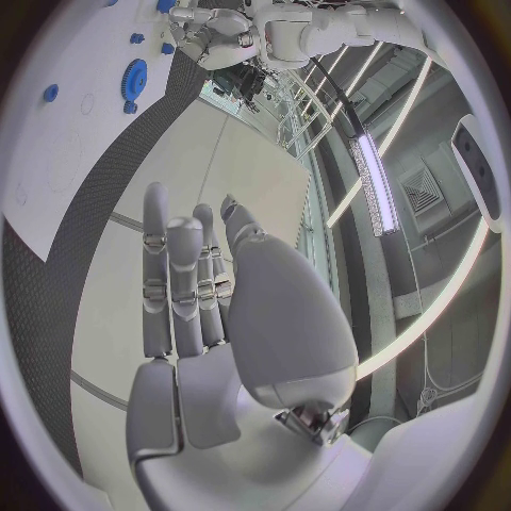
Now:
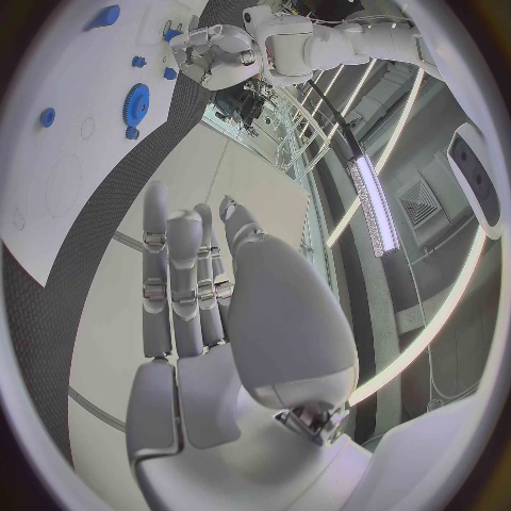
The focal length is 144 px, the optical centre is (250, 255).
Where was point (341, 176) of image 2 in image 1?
[343, 156]
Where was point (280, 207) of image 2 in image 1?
[280, 184]
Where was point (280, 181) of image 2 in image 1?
[281, 160]
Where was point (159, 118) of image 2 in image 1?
[156, 93]
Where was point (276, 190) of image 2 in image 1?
[276, 166]
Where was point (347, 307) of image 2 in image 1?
[346, 290]
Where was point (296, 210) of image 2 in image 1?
[296, 187]
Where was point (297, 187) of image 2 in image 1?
[298, 166]
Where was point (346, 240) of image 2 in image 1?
[346, 221]
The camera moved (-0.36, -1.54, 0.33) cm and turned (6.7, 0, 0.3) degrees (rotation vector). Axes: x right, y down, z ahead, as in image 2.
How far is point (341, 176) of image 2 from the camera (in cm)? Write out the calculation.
In image 1: (343, 156)
Lens distortion: too large to triangulate
Depth by eye ≈ 232.5 cm
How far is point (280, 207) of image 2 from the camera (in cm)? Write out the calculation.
In image 1: (280, 184)
Lens distortion: too large to triangulate
Depth by eye ≈ 127.8 cm
